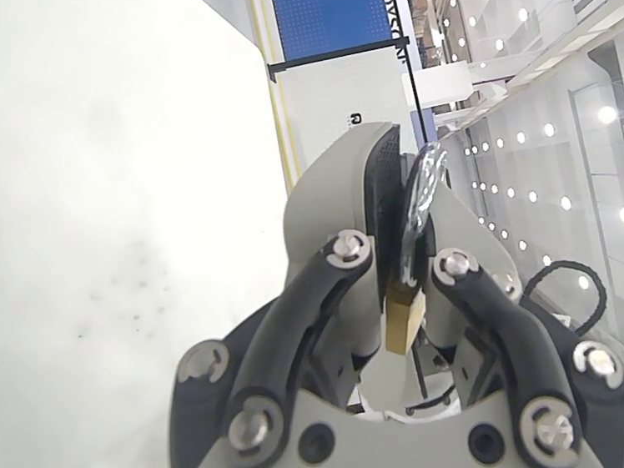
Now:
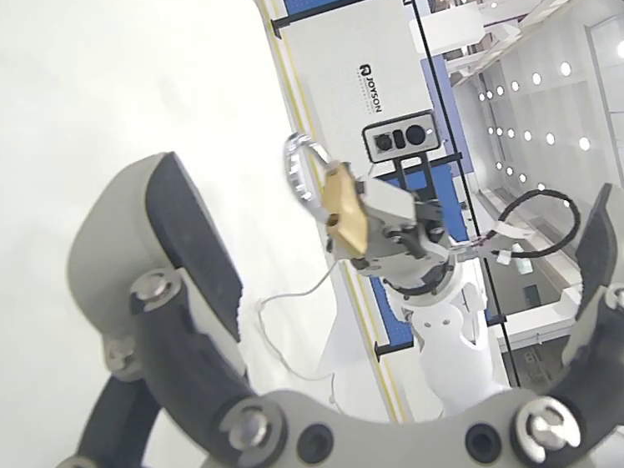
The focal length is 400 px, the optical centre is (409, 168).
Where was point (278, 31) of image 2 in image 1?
[274, 75]
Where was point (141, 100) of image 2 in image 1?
[147, 138]
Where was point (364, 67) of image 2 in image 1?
[355, 116]
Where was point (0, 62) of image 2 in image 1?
[22, 94]
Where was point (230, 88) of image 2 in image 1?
[230, 131]
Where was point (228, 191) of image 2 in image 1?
[219, 232]
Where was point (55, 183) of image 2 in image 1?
[58, 216]
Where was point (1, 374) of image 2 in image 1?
out of view
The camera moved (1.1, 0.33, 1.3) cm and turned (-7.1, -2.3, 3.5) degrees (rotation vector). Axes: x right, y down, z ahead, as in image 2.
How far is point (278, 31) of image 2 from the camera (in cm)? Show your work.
In image 1: (274, 75)
Lens distortion: small
Corrected for the turn = (274, 75) rotated by (7.1, 2.3, -3.5) degrees = (280, 31)
Parallax in x = 280 − 278 = 2 px, too small to triangulate
Estimated depth ≈ 324.1 cm
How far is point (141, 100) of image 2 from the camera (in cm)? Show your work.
In image 1: (147, 138)
Lens distortion: too large to triangulate
Estimated depth ≈ 33.3 cm
